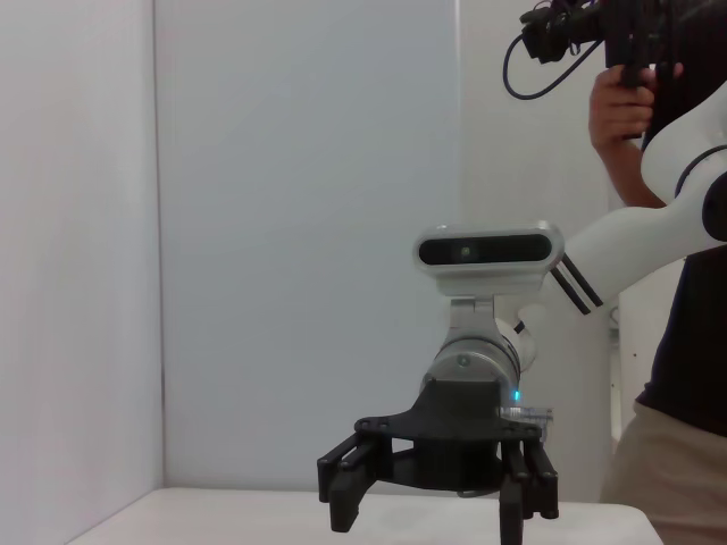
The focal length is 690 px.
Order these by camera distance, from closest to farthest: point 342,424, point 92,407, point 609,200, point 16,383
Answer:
point 16,383, point 92,407, point 342,424, point 609,200

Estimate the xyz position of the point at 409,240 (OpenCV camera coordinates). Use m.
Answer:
(0.064, -0.044, 0.830)

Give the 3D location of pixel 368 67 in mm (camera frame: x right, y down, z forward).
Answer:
(15, -251, 832)

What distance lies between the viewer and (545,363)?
5.634ft

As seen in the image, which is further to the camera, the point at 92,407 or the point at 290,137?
the point at 290,137

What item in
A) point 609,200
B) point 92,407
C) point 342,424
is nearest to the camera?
point 92,407

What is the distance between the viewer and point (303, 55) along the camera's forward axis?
0.844m

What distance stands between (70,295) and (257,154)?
28.2 centimetres

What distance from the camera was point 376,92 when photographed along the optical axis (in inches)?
32.74

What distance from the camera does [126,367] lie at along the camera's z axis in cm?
80.5

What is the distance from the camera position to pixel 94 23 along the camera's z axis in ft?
2.487

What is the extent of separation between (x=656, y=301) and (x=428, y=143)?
3.430 feet

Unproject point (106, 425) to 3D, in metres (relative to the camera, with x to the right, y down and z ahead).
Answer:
(-0.273, 0.163, 0.762)

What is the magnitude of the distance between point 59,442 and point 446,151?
0.523 metres

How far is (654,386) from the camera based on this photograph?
0.936 m

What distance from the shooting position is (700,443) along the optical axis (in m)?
0.859

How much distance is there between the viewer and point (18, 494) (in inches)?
24.53

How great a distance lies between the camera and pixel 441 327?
824 mm

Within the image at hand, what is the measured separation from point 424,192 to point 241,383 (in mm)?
328

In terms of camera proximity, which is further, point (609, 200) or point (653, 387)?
point (609, 200)

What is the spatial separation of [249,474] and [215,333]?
0.593ft

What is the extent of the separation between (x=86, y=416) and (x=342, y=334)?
11.74 inches

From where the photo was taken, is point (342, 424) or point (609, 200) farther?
point (609, 200)
